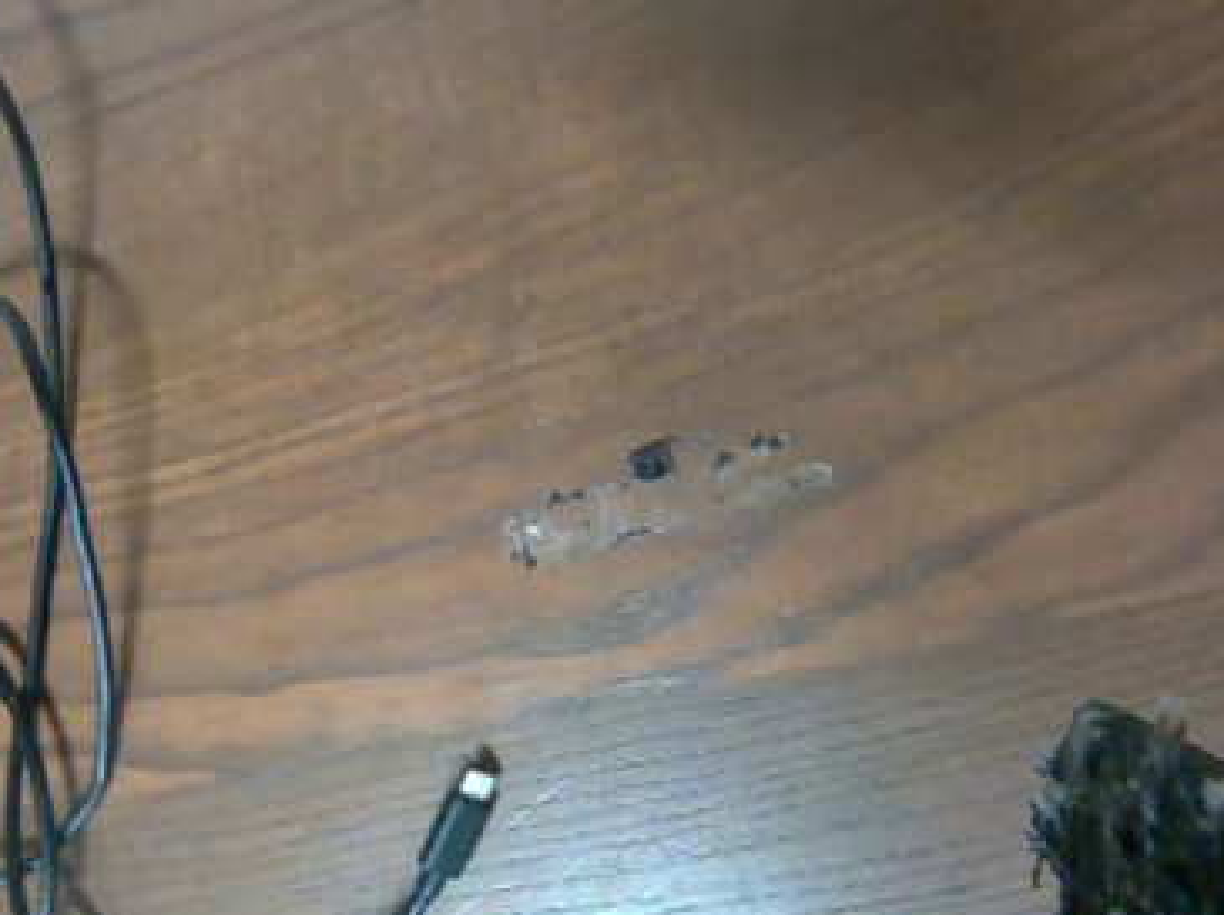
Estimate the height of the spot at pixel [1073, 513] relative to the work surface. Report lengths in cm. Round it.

It's 0 cm up.

